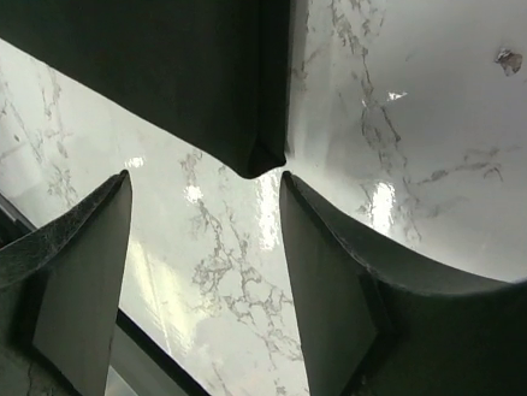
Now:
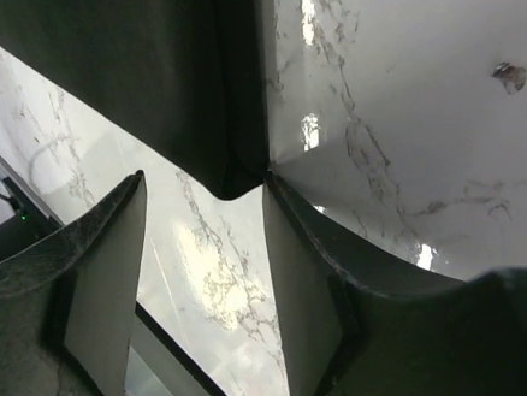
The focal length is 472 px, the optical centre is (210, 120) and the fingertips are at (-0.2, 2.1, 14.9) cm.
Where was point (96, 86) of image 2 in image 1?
[118, 75]
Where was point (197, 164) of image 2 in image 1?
[223, 146]
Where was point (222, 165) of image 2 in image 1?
[249, 147]
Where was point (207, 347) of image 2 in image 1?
[188, 338]
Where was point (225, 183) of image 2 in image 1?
[250, 163]
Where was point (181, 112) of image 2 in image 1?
[211, 97]
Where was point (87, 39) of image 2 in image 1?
[115, 31]
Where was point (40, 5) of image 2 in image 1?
out of view
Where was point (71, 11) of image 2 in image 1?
[102, 4]
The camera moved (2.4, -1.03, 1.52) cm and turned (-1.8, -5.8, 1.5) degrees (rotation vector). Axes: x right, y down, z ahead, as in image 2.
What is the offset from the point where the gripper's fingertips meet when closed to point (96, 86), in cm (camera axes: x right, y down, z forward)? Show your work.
Same point in image 1: (118, 75)
Lens distortion: small
With the camera's turn undone = (118, 75) rotated by (1.8, 5.8, -1.5) degrees = (165, 63)
Parallax in x = 165 - 96 = 69 px
Pixels from centre = 165 - 210 = -45 px
Depth = (focal length · move right - pixels from centre · move ahead) / parallax = (472 · 2.4 - (-45) · 1.52) / 69 = (1132.8 - (-68.4)) / 69 = 1201.2 / 69 = 17.4 cm
Right of the camera = (x - centre x) · depth / focal length = (96 - 210) · 17.4 / 472 = -4.2 cm
Down from the camera = (y - centre y) · depth / focal length = (86 - 120) · 17.4 / 472 = -1.3 cm
From the fingertips = (right, down, depth) - fingertips = (-4.2, -1.3, 17.4) - (-0.2, 2.1, 14.9) = (-4.0, -3.4, 2.5) cm
Would closing now pinch that exact spot? no
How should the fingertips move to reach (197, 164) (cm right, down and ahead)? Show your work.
Same point in image 1: (223, 146)
Lens distortion: small
With the camera's turn undone = (223, 146) rotated by (1.8, 5.8, -1.5) degrees = (272, 130)
Parallax in x = 272 - 197 = 75 px
Pixels from centre = 272 - 210 = 62 px
Depth = (focal length · move right - pixels from centre · move ahead) / parallax = (472 · 2.4 - 62 · 1.52) / 75 = (1132.8 - 94.24) / 75 = 1038.56 / 75 = 13.8 cm
Right of the camera = (x - centre x) · depth / focal length = (197 - 210) · 13.8 / 472 = -0.4 cm
Down from the camera = (y - centre y) · depth / focal length = (164 - 120) · 13.8 / 472 = 1.3 cm
From the fingertips = (right, down, depth) - fingertips = (-0.4, 1.3, 13.8) - (-0.2, 2.1, 14.9) = (-0.2, -0.8, -1.1) cm
Would closing now pinch that exact spot? maybe
